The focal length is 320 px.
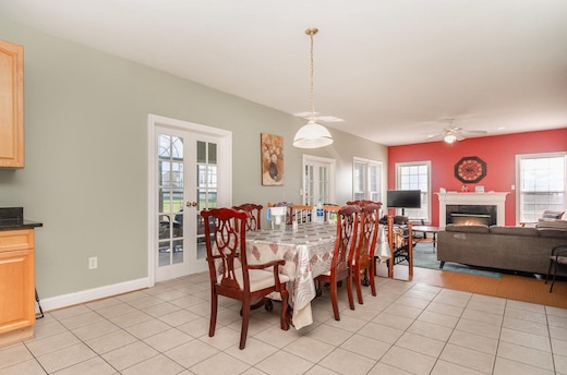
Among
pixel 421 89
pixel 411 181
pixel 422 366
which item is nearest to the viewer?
pixel 422 366

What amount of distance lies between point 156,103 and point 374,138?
6.13m

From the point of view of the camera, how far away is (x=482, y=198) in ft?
26.1

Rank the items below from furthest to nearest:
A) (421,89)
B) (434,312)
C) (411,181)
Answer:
(411,181) > (421,89) > (434,312)

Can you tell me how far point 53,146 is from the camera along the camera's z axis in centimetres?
298

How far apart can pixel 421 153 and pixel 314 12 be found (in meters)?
7.41

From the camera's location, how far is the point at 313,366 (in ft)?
6.71

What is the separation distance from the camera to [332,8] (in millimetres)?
2692

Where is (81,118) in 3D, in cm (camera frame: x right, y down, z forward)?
(-204, -69, 317)

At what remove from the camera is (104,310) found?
9.67 feet

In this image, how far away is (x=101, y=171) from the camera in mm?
3320

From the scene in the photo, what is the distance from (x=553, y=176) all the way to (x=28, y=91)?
31.5 ft

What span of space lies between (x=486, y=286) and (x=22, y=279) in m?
4.78

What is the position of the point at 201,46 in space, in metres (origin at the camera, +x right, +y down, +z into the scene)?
(-0.84, -1.43, 3.29)

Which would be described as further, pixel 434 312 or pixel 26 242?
pixel 434 312

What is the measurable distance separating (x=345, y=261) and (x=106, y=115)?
9.46ft

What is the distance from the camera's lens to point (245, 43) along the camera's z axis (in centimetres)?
324

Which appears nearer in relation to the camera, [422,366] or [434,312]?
[422,366]

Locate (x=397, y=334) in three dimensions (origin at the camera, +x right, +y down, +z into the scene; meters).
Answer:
(0.91, 1.17, 2.56)

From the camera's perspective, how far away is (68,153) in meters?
3.07

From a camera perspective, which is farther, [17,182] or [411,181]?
[411,181]

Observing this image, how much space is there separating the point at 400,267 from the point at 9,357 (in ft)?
15.2

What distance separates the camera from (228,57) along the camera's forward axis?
11.7 ft
